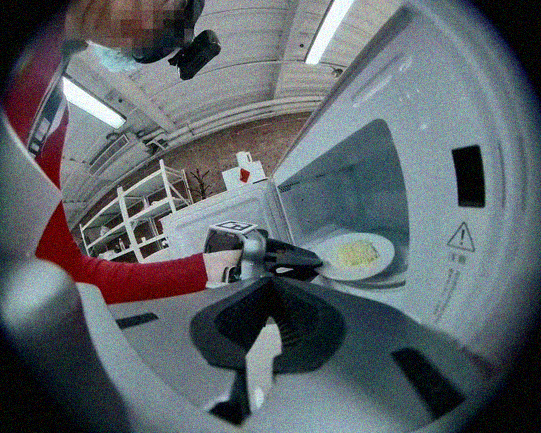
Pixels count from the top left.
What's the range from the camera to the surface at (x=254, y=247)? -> 15.0 cm
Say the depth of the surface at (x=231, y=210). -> 30.7 cm
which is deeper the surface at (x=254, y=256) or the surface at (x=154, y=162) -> The surface at (x=154, y=162)
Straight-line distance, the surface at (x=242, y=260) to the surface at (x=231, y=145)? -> 225.7 cm
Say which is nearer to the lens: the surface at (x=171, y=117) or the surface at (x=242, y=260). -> The surface at (x=242, y=260)
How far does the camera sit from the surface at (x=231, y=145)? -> 197.4 cm
